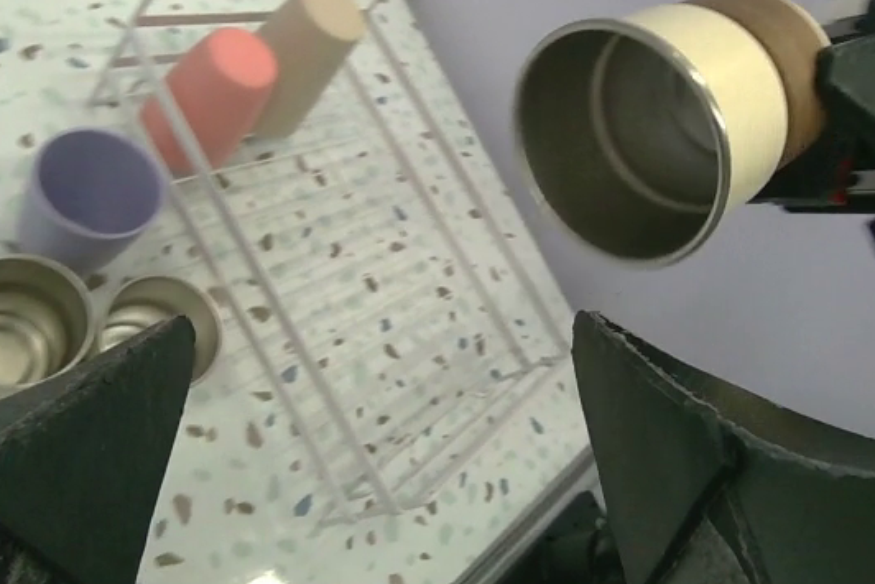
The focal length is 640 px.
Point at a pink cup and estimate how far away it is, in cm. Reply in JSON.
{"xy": [221, 83], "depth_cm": 43.7}
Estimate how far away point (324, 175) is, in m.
0.661
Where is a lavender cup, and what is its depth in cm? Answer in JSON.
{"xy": [92, 198], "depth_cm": 44.4}
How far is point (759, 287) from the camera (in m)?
0.725
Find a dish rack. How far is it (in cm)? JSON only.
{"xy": [364, 319], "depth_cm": 61.2}
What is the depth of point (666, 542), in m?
0.096
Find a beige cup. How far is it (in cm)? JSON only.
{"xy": [316, 28], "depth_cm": 48.4}
